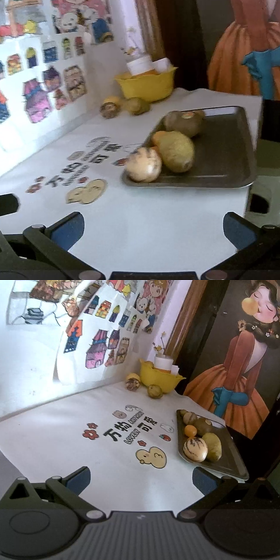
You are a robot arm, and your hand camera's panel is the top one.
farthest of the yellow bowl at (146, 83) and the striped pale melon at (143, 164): the yellow bowl
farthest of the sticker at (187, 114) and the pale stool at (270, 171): the pale stool
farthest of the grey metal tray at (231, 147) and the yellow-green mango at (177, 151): the grey metal tray
